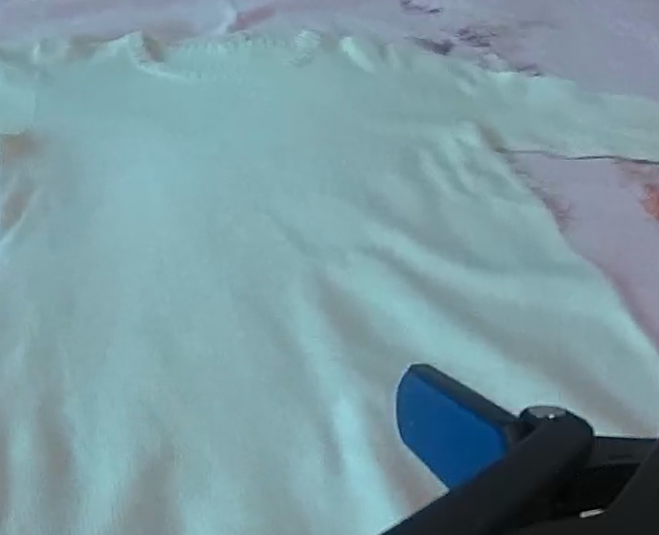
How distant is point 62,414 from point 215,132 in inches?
10.29

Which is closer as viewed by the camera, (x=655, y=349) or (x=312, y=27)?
(x=655, y=349)

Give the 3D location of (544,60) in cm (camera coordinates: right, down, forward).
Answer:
(24.1, -21.4, 70.2)

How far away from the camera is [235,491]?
27.8 cm

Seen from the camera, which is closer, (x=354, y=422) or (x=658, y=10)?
(x=354, y=422)

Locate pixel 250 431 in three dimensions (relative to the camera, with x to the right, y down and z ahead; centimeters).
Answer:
(-3.3, 7.3, 30.2)

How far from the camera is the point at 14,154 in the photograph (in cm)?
42.4

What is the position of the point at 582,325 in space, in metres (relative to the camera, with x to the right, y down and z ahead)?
(0.150, 0.035, 0.389)

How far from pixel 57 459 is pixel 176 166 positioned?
0.232 metres

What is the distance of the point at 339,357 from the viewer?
0.344 meters

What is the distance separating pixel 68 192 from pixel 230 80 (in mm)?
198

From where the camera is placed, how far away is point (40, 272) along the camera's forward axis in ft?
1.154

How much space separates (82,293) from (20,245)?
0.179 feet

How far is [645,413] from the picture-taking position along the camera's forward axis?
0.342 meters

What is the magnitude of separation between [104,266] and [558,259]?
282 mm

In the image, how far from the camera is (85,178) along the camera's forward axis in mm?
421

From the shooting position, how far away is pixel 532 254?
0.437 meters

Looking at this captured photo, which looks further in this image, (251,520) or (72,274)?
(72,274)

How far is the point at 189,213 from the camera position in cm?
41.2

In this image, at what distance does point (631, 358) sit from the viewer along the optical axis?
0.373 meters

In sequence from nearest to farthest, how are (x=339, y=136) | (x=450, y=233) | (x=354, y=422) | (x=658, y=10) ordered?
(x=354, y=422)
(x=450, y=233)
(x=339, y=136)
(x=658, y=10)

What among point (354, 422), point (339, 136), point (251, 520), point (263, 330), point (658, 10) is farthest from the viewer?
point (658, 10)
